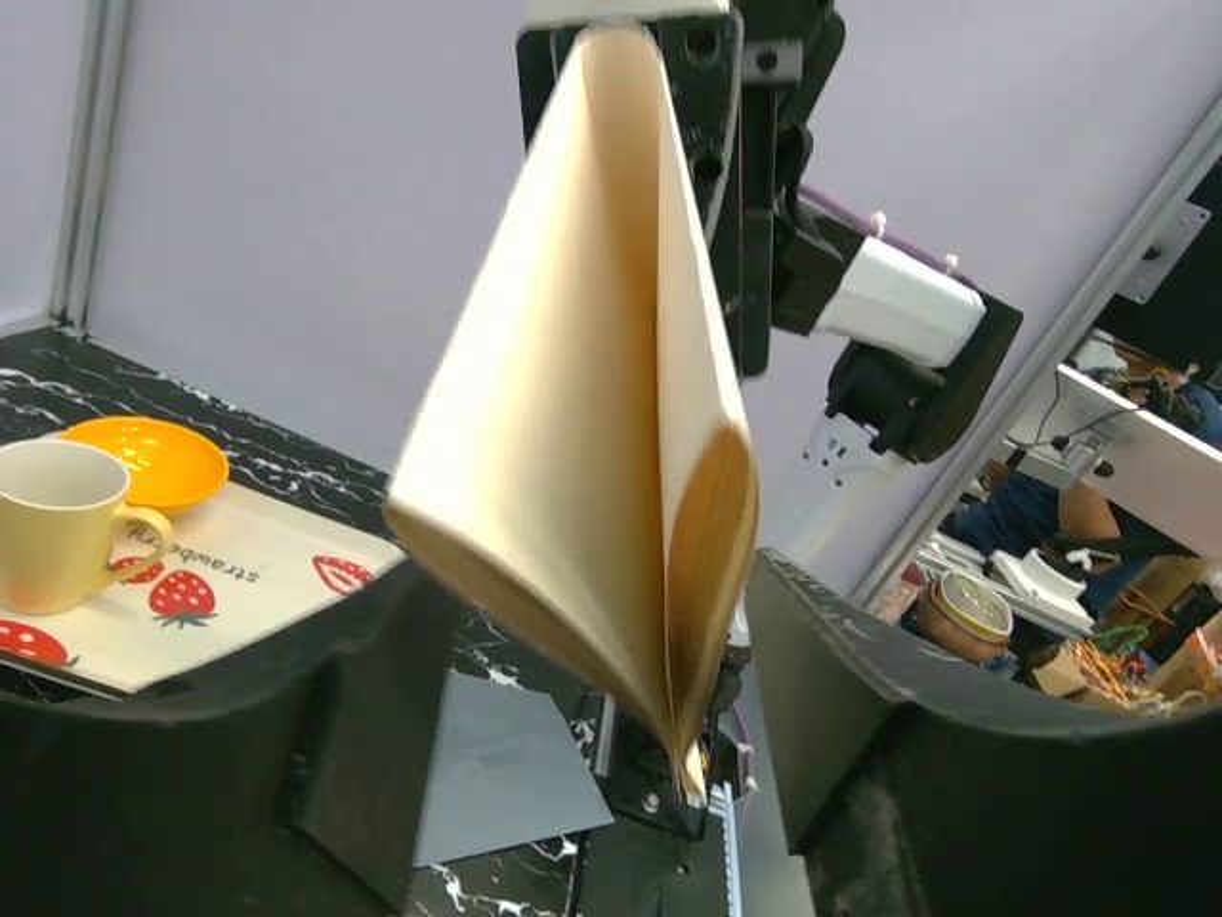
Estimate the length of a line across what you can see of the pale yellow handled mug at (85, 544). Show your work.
True size ≈ 10.9 cm
Opposite edges: (85, 446), (85, 598)
Apparent size = 598 - 446 = 152 px
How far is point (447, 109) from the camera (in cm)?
77.0
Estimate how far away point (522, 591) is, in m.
0.083
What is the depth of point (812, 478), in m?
0.544
